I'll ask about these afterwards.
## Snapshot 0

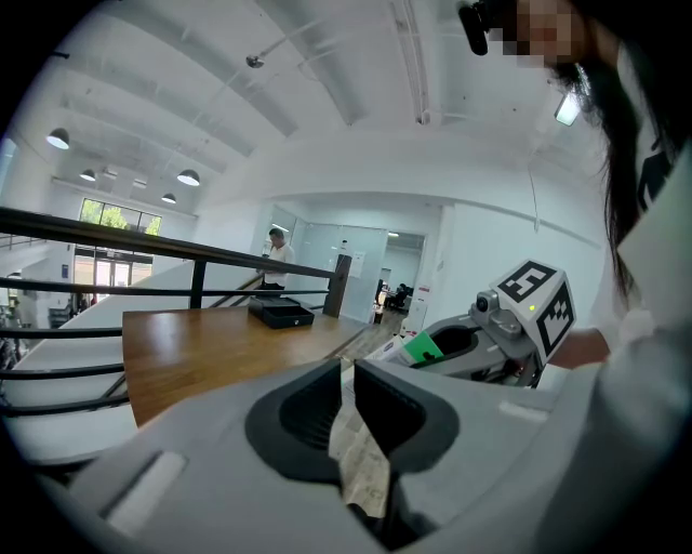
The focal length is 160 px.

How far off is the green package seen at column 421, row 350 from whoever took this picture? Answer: 0.14m
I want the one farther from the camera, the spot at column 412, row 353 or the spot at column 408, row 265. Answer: the spot at column 408, row 265
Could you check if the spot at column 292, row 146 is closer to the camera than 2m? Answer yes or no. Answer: no
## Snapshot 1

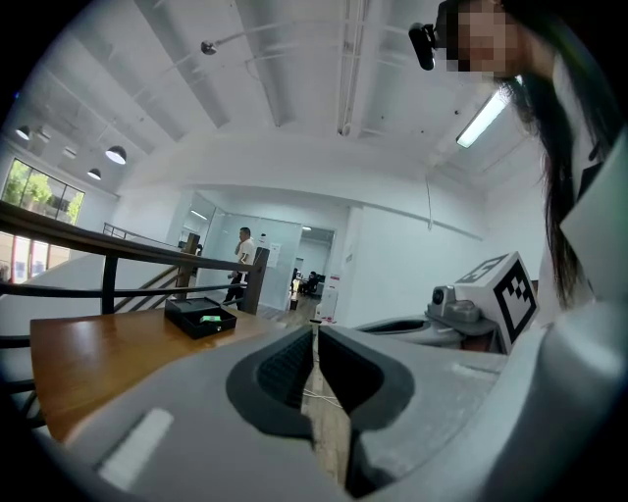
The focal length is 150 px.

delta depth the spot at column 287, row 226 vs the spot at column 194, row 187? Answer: 1.55m
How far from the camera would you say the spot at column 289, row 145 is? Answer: 2.10m
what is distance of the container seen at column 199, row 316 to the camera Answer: 0.54m
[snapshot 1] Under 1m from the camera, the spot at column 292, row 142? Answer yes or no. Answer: no
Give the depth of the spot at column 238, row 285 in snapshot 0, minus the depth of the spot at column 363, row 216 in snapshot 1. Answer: 0.37m
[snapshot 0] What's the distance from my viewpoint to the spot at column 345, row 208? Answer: 3.98m
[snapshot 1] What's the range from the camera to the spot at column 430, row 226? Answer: 1.82m
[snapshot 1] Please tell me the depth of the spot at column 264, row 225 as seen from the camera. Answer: 3.81m
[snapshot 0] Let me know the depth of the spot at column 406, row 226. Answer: 3.45m
